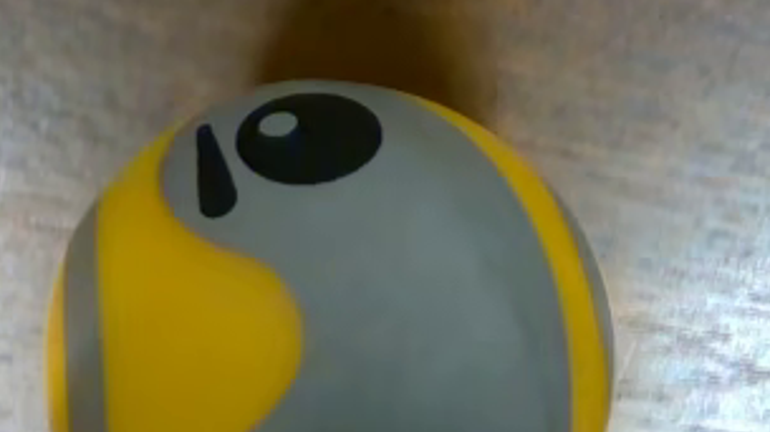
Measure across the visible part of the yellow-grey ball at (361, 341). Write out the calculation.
Real span ≈ 4.8 cm
Opposite edges: (49, 341), (609, 341)
Span in pixels = 609 - 49 = 560 px
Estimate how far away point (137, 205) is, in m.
0.072
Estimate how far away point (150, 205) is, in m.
0.072
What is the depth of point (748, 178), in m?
0.103
